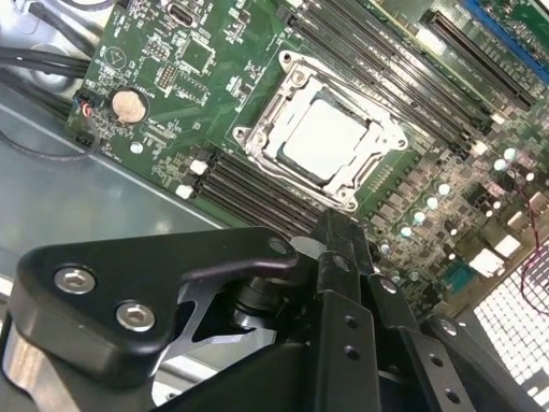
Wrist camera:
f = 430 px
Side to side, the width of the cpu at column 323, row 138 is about 4 centimetres.
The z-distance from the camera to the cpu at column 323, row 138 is 28 centimetres.
